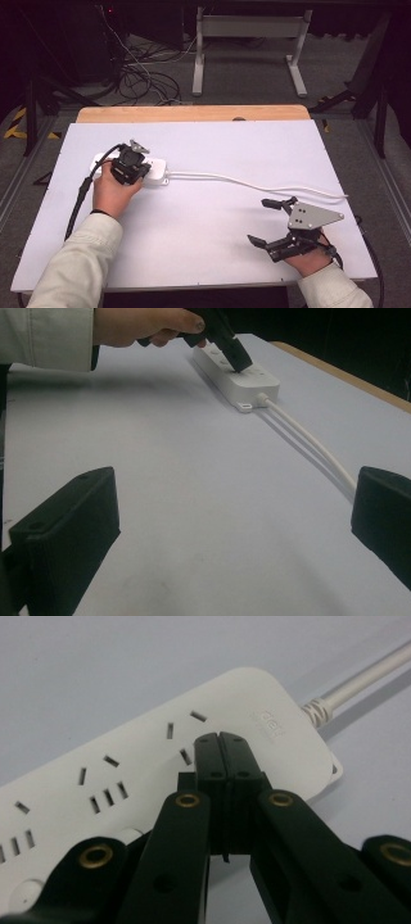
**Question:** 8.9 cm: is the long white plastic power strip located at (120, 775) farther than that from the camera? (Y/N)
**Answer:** Y

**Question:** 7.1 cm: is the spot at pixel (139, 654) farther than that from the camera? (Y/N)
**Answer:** Y

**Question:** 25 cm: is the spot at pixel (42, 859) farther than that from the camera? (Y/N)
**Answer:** N

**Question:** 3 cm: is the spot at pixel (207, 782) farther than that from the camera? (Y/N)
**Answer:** Y

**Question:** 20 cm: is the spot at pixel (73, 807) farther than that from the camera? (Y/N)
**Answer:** N

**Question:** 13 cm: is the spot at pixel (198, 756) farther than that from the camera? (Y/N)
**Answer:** N

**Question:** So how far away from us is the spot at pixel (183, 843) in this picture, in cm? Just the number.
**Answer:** 6.1

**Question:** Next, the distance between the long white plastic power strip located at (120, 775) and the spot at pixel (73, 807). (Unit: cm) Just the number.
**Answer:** 2.3

